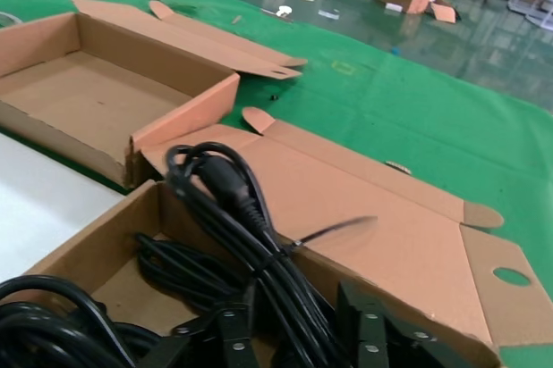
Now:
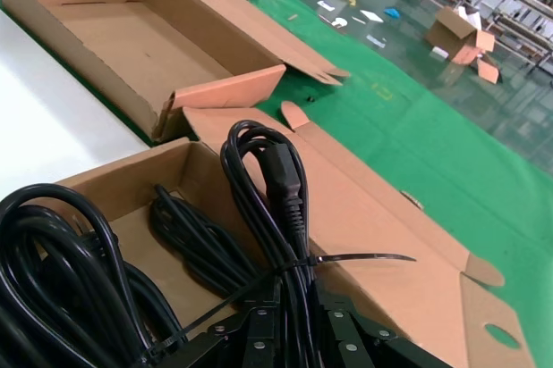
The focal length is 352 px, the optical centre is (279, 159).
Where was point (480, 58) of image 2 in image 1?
[433, 2]
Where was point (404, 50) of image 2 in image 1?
[358, 15]
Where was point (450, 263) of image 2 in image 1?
[447, 218]
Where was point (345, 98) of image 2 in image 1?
[309, 86]
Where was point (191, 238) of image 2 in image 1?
[187, 277]
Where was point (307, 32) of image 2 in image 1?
[254, 30]
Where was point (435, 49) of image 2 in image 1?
[388, 6]
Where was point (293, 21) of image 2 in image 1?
[237, 24]
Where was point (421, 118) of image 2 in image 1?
[387, 82]
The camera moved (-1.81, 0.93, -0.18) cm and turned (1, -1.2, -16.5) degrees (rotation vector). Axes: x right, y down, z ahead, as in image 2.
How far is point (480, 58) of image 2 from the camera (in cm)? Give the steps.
Match in image 1: (433, 2)
Lens distortion: small
Corrected for the turn = (433, 2) rotated by (-1, 1.2, 16.5) degrees = (478, 59)
Shift in x = 478 - 480 = -2 px, too small to triangulate
Depth ≈ 425.9 cm
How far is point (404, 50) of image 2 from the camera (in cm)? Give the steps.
Match in image 1: (358, 15)
Lens distortion: small
Corrected for the turn = (358, 15) rotated by (-1, 1.2, 16.5) degrees = (402, 51)
Shift in x = 402 - 404 = -2 px, too small to triangulate
Depth ≈ 365.8 cm
